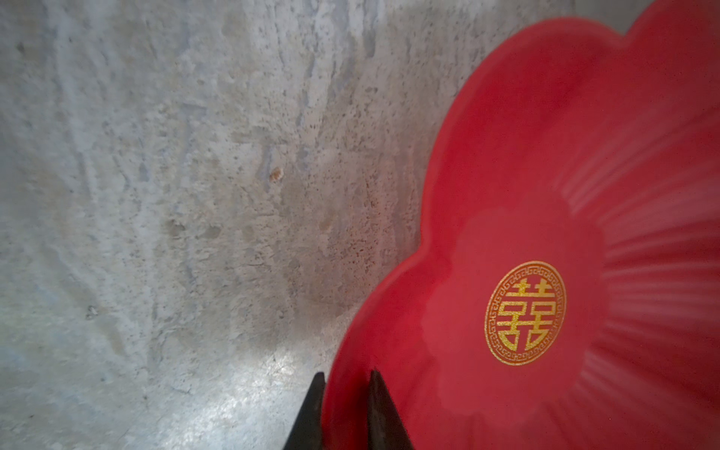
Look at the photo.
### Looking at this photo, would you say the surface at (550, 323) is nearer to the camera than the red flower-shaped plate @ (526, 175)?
no

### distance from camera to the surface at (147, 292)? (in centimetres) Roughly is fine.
10 cm

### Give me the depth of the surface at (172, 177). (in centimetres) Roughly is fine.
10 cm

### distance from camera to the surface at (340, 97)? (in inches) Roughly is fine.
4 in

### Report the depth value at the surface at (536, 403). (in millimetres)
160 mm

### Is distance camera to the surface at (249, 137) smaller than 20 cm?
yes

